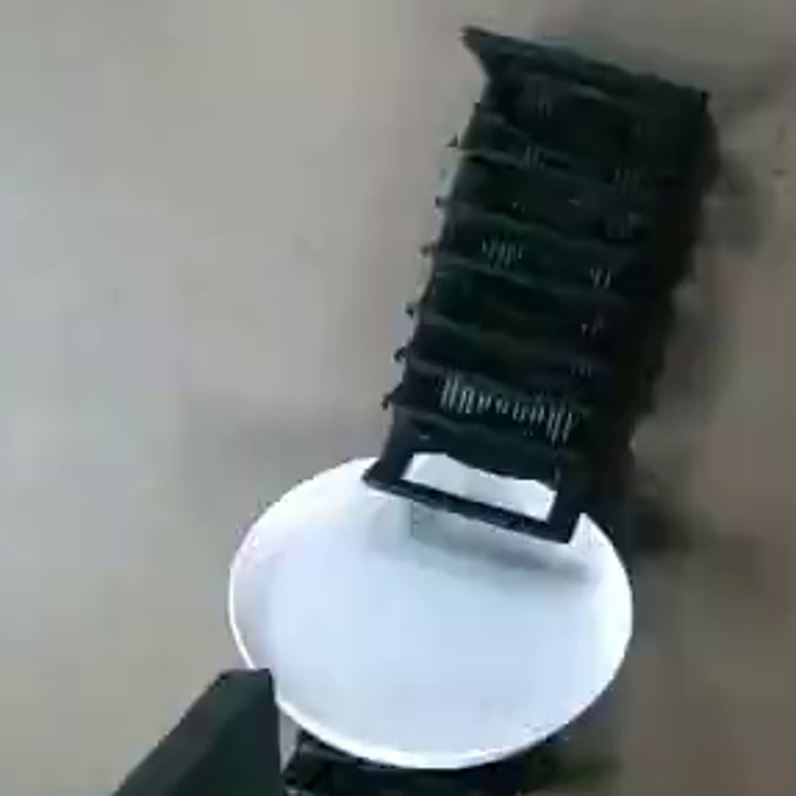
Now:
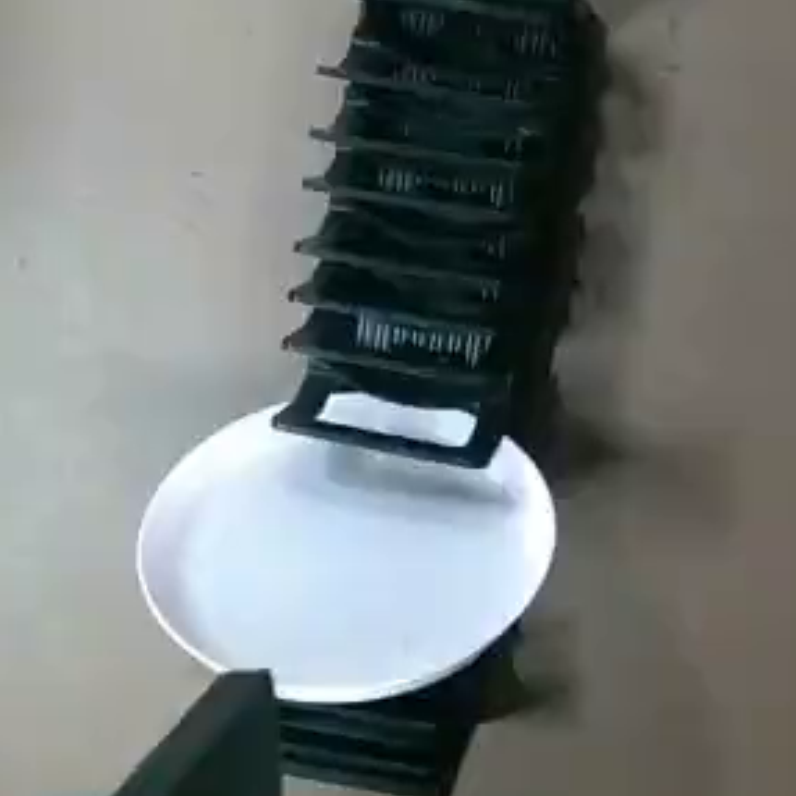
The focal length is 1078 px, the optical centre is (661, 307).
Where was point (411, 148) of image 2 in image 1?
[519, 222]
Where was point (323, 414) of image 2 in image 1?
[408, 473]
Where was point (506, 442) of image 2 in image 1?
[584, 519]
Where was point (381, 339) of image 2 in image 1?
[465, 404]
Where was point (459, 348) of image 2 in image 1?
[541, 420]
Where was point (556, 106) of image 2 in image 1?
[661, 197]
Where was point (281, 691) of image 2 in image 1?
[367, 750]
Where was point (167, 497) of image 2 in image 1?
[256, 544]
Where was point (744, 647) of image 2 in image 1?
[789, 742]
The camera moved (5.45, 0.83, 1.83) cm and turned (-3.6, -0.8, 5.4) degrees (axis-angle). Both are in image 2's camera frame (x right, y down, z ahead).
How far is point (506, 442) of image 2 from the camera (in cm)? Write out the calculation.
Match in image 1: (584, 519)
Lens distortion: small
Without the rotation = (584, 519) rotated by (3.6, 0.8, -5.4) degrees = (617, 455)
Shift in x = 617 - 506 = 111 px
Pixels from centre = 617 - 661 = -44 px
Depth = (focal length * move right - pixels from centre * move ahead) / shift = (1078 * 5.45 - (-44) * 1.83) / 111 = (5875.1 - (-80.52)) / 111 = 5955.62 / 111 = 53.7 cm
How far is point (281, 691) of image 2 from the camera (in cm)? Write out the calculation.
Match in image 1: (367, 750)
Lens distortion: small
Without the rotation = (367, 750) rotated by (3.6, 0.8, -5.4) degrees = (429, 695)
Shift in x = 429 - 281 = 148 px
Pixels from centre = 429 - 661 = -232 px
Depth = (focal length * move right - pixels from centre * move ahead) / shift = (1078 * 5.45 - (-232) * 1.83) / 148 = (5875.1 - (-424.56)) / 148 = 6299.66 / 148 = 42.6 cm
